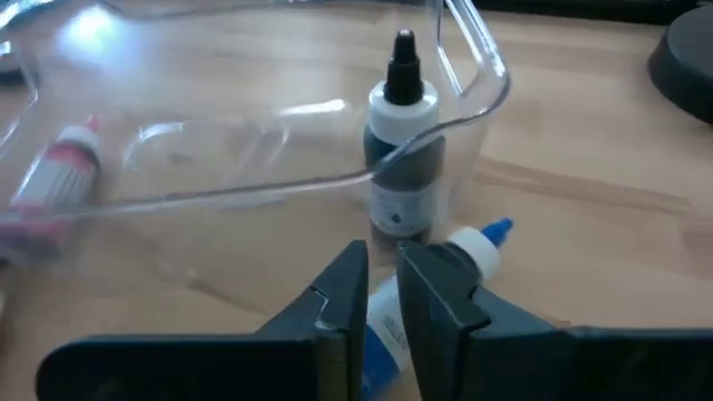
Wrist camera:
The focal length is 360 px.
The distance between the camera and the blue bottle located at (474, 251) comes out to one hundred seventy-six millimetres.
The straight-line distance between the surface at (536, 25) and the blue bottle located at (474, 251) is two hundred eighty-nine millimetres.
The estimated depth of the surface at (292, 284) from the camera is two hundred four millimetres.
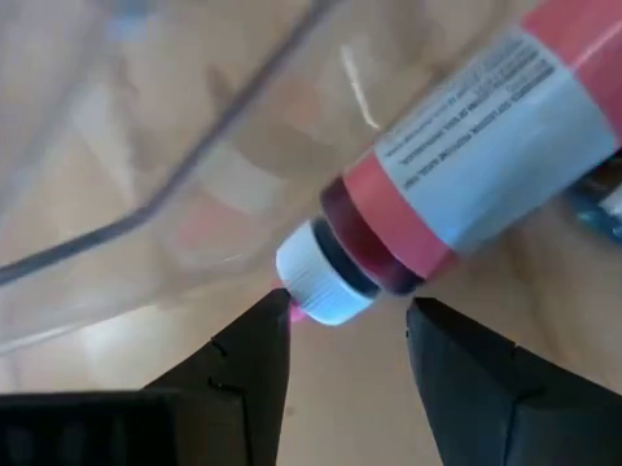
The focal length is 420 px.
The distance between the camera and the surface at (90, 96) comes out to one hundred ninety-two millimetres.
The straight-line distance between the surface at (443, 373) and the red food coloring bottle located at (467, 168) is forty-three millimetres.
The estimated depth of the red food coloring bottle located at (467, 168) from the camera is eighty-nine millimetres.
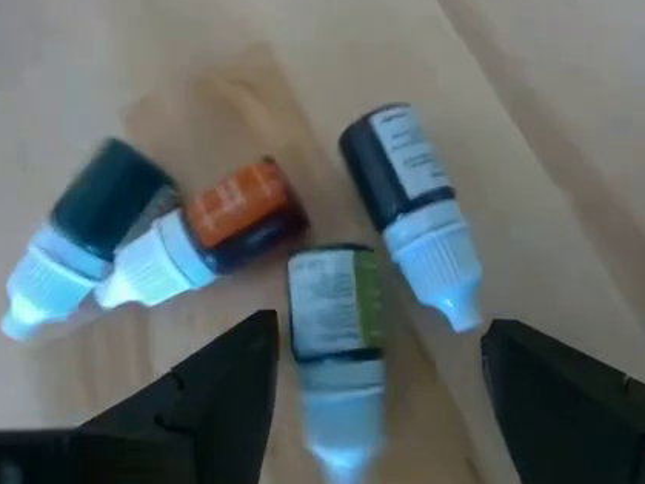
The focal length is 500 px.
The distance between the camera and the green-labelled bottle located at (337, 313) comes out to one hundred five millimetres.
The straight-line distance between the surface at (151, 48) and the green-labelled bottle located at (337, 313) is one hundred one millimetres.
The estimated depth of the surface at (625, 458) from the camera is sixty-two millimetres.
